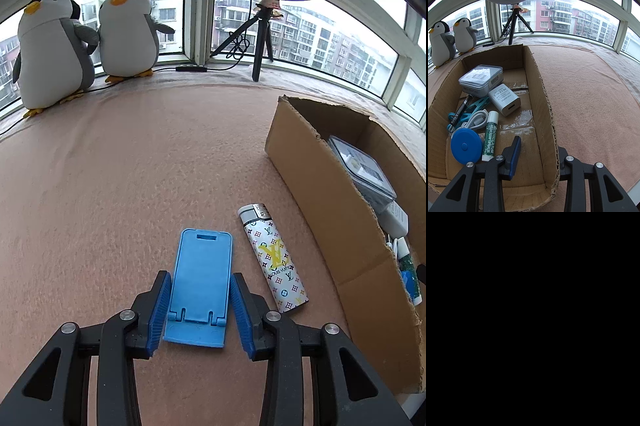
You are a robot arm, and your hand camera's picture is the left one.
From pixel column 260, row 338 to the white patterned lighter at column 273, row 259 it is 6.7 centimeters.
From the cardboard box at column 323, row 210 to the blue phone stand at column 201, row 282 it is 9.9 centimeters.
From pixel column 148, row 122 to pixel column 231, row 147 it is 11.0 centimeters.
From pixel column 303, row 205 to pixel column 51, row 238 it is 21.4 centimeters.
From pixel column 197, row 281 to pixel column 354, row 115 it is 25.9 centimeters.
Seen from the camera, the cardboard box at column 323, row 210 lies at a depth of 13.1 centimeters.
